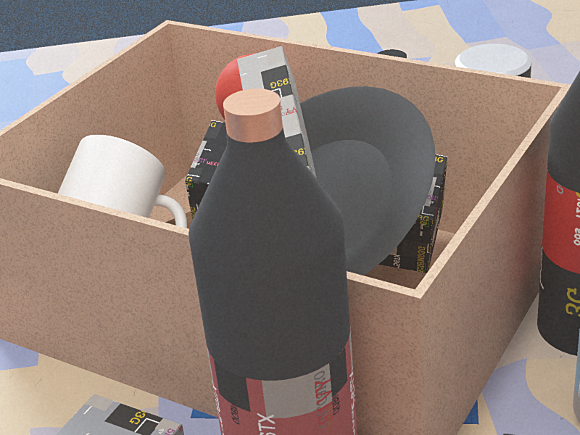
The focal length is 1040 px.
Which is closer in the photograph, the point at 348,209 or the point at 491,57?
the point at 348,209

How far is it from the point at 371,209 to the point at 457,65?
12.10 inches

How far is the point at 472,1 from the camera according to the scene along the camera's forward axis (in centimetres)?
141.7

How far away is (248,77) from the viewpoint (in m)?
0.79

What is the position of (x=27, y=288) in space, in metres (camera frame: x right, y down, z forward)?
(-0.210, 0.057, 0.829)

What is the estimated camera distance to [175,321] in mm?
753

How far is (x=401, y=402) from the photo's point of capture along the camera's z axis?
2.220 ft

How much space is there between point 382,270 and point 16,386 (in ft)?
1.07

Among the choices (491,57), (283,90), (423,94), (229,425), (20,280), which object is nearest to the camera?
(229,425)

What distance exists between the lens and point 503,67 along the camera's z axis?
99.8cm

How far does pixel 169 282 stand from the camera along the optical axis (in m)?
0.73

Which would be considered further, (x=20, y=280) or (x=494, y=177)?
(x=494, y=177)

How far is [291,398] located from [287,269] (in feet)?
0.30

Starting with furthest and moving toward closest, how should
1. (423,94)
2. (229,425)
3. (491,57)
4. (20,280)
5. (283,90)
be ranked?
(491,57)
(423,94)
(20,280)
(283,90)
(229,425)

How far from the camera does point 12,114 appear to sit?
49.10 inches

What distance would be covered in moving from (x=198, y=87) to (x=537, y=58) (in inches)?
18.04

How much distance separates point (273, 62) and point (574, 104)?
0.23 m

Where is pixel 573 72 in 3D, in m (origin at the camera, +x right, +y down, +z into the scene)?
(0.333, -0.170, 1.217)

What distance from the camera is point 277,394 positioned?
0.60 metres

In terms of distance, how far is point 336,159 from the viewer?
2.668 feet

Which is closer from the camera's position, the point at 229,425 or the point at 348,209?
the point at 229,425

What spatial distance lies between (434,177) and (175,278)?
23.8cm

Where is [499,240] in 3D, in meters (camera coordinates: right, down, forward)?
(0.150, 0.016, 0.741)
